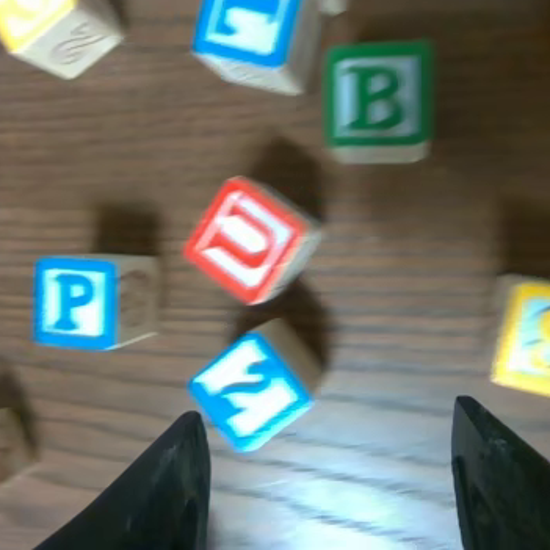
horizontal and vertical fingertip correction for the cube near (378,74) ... Right by 0.017 meters, then up by 0.061 meters
